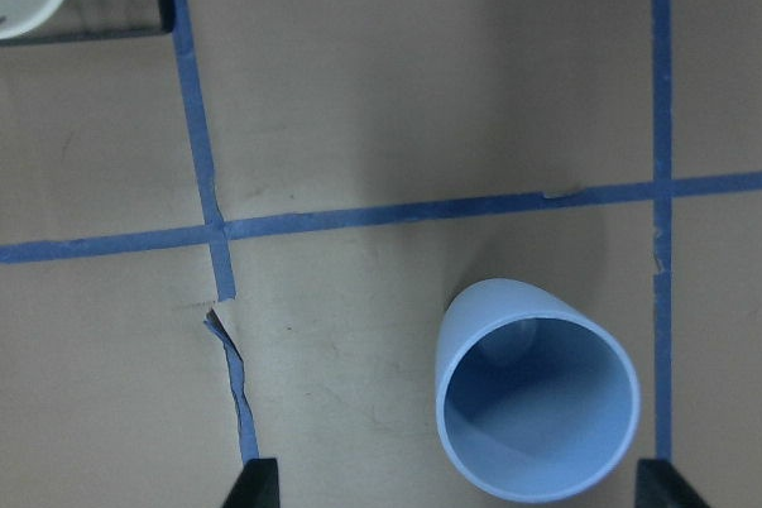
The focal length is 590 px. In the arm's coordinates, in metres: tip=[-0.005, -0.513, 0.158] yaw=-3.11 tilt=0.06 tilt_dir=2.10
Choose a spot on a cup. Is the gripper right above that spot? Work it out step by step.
Cup: pixel (537, 392)
Where the gripper would land: (436, 385)
Error right in the image ≈ 0.056 m
Error up in the image ≈ -0.032 m
Image right, in the arm's axes = (cos(yaw), sin(yaw)) = (cos(-3.11), sin(-3.11)) = (-1.000, -0.032)
Image up, in the arm's axes = (-sin(yaw), cos(yaw)) = (0.032, -1.000)
Move = error right · image right + error up · image up = 0.056 · (-1.000, -0.032) + (-0.032) · (0.032, -1.000) = (-0.057, 0.030) m
Target = tip + move = (-0.005, -0.513) + (-0.057, 0.030) = (-0.062, -0.483) m
Distance to move = √((-0.057)² + 0.030²) = 0.064 m
Lined up (within 0.02 m)? 0.064 ≥ 0.02, so no
